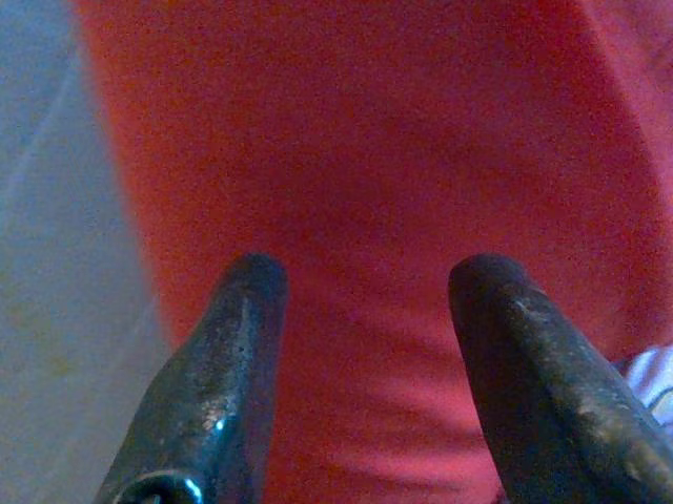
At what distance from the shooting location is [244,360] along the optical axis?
6.3cm

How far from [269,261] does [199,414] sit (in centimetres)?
4.1

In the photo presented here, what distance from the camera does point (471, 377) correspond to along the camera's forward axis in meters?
0.090

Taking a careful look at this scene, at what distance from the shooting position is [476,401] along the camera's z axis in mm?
87

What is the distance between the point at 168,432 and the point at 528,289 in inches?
2.49

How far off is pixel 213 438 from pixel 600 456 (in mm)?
48

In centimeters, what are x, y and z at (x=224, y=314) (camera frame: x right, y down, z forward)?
(-1.9, 1.1, 7.1)

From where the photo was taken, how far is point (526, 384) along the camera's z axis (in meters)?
0.064

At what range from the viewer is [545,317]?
0.225ft

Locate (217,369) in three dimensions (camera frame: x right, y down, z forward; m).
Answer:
(-0.017, 0.017, 0.061)

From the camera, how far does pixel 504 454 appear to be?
7.2cm

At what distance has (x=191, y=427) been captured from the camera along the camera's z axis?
54mm

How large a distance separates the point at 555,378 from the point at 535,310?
1.4 centimetres

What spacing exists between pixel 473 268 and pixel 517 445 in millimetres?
37

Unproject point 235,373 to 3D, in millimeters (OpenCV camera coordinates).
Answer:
(-15, 18, 61)

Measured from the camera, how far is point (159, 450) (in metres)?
0.053

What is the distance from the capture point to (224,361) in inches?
2.44

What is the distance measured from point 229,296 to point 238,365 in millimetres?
17
